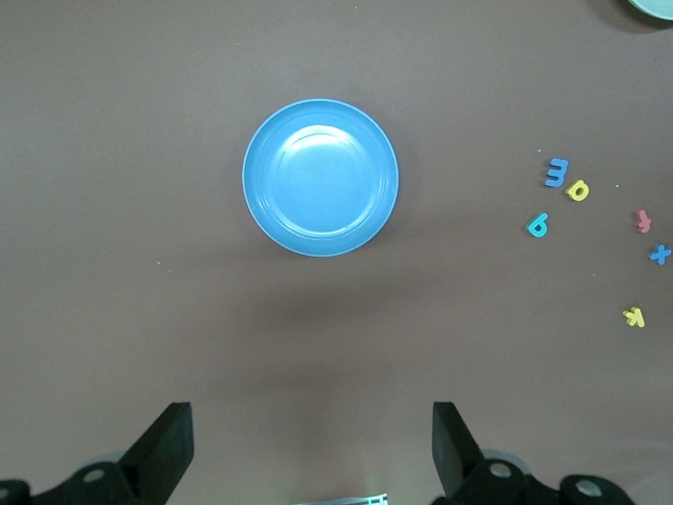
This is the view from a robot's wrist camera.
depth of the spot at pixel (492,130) 53.1 centimetres.
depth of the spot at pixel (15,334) 58.0 centimetres.
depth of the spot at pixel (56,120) 51.0 centimetres.
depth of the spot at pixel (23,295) 56.6 centimetres.
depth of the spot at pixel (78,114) 50.9 centimetres.
